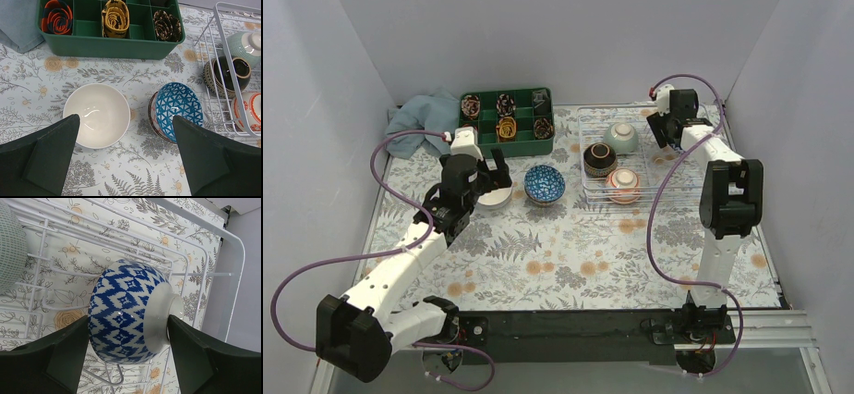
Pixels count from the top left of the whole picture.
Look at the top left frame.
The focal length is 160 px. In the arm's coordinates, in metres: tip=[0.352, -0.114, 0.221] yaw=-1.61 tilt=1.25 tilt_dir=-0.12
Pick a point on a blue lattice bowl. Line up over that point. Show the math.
Blue lattice bowl: pixel (178, 111)
Spot straight below the gripper: (106, 138)
Offset right in the picture ≈ 0.156 m
Offset up in the picture ≈ 0.066 m
Picture right, in the arm's axes = (cos(yaw), sin(yaw)) = (cos(-1.61), sin(-1.61)) = (-0.039, -0.999)
Picture up, in the arm's axes = (-sin(yaw), cos(yaw)) = (0.999, -0.039)
Move = offset right · picture right + offset up · picture up = 0.156 · (-0.039, -0.999) + 0.066 · (0.999, -0.039) = (0.060, -0.158) m
Target = tip + move = (0.352, -0.114) + (0.060, -0.158) = (0.412, -0.272) m
Length of the move = √(0.060² + (-0.158)²) = 0.169 m
Lined up already (within 0.02 m)? 0.169 ≥ 0.02, so no
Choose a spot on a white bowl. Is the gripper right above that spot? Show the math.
White bowl: pixel (97, 115)
Spot straight below the gripper: (106, 138)
Offset right in the picture ≈ -0.019 m
Offset up in the picture ≈ 0.052 m
Picture right, in the arm's axes = (cos(yaw), sin(yaw)) = (cos(-1.61), sin(-1.61)) = (-0.039, -0.999)
Picture up, in the arm's axes = (-sin(yaw), cos(yaw)) = (0.999, -0.039)
Move = offset right · picture right + offset up · picture up = -0.019 · (-0.039, -0.999) + 0.052 · (0.999, -0.039) = (0.053, 0.017) m
Target = tip + move = (0.352, -0.114) + (0.053, 0.017) = (0.405, -0.097) m
Length of the move = √(0.053² + 0.017²) = 0.056 m
Lined up (within 0.02 m)? 0.056 ≥ 0.02, so no
